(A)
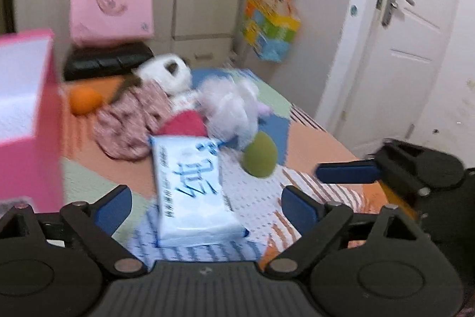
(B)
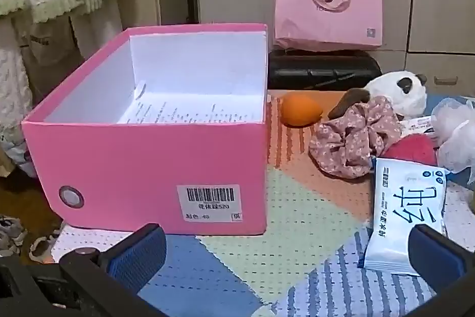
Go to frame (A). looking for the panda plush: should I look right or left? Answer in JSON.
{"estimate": "left"}

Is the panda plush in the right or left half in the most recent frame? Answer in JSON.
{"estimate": "right"}

